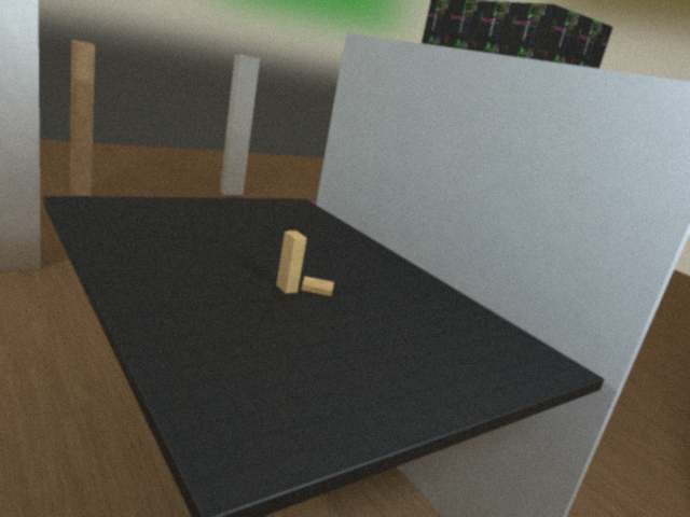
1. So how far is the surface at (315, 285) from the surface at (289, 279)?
7.4 cm
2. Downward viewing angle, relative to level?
20 degrees
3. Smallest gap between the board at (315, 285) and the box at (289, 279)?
1.6 cm
